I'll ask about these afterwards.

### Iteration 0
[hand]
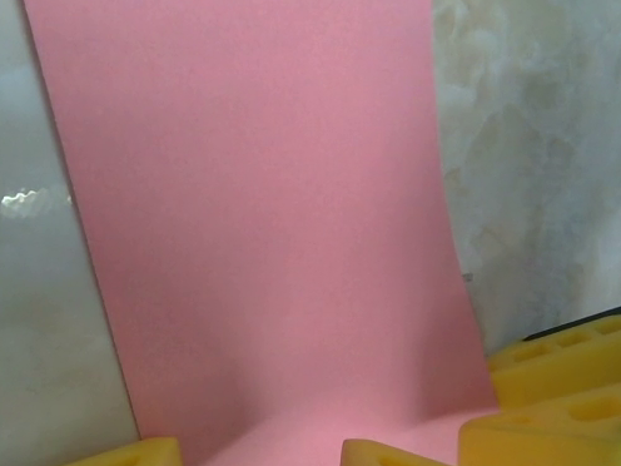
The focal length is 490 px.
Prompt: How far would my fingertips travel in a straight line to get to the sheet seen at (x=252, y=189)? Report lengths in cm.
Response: 5.2


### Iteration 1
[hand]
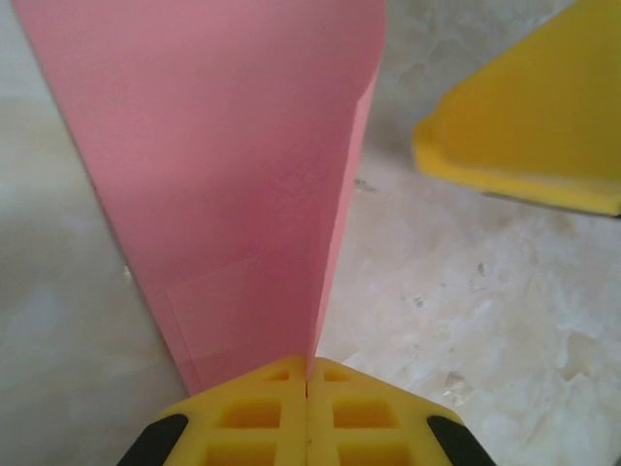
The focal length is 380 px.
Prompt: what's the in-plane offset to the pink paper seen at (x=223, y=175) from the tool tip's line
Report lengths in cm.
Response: left 2.6, up 3.7


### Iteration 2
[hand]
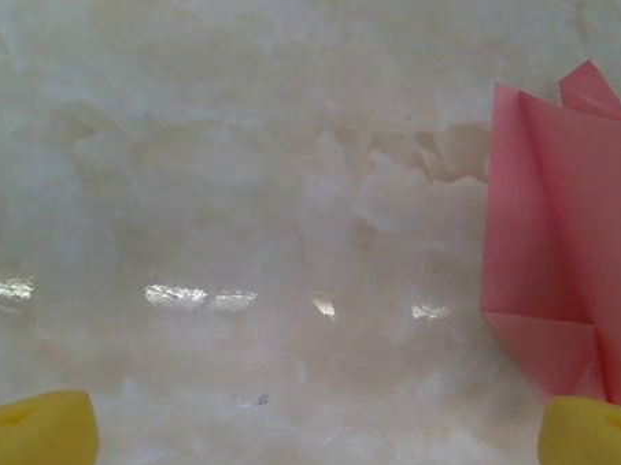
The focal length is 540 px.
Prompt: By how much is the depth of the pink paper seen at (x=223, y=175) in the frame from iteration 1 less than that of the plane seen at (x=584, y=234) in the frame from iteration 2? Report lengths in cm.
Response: 11.3

